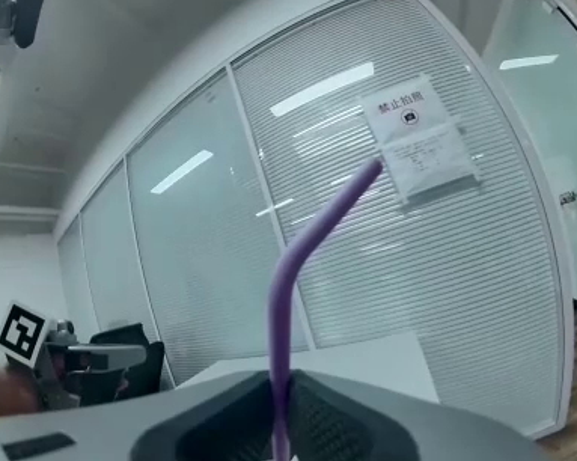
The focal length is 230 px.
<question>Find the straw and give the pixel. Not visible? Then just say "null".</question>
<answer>(283,329)</answer>
